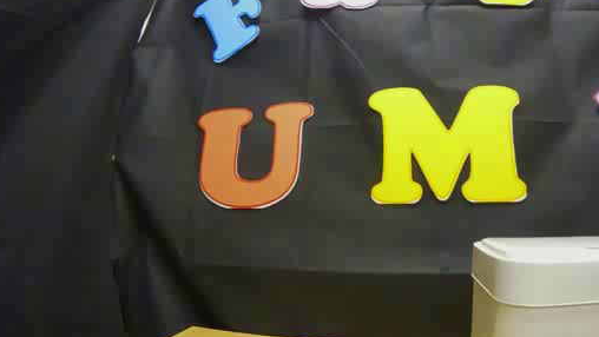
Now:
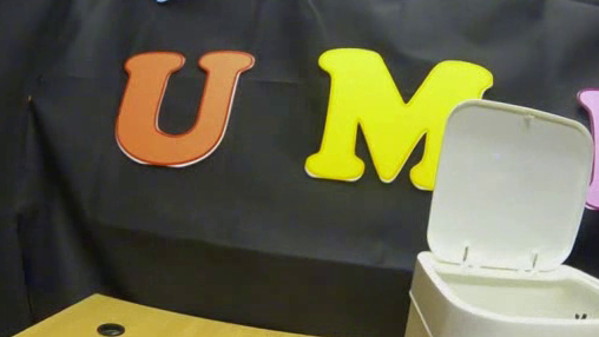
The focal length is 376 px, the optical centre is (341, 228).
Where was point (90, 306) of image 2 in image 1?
[188, 336]
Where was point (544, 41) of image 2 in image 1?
[556, 53]
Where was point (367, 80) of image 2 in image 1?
[412, 114]
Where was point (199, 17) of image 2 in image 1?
[255, 73]
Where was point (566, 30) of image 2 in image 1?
[573, 39]
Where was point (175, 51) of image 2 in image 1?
[242, 107]
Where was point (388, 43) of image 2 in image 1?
[424, 78]
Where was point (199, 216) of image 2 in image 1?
[285, 247]
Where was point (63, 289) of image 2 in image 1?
[161, 325]
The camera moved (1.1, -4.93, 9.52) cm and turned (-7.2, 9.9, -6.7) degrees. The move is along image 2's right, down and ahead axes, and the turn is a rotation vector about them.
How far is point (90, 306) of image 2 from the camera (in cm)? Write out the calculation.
Match in image 1: (188, 336)
Lens distortion: too large to triangulate
Depth: about 63.5 cm
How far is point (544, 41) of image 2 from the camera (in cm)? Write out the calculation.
Match in image 1: (556, 53)
Lens distortion: too large to triangulate
Depth: about 61.8 cm
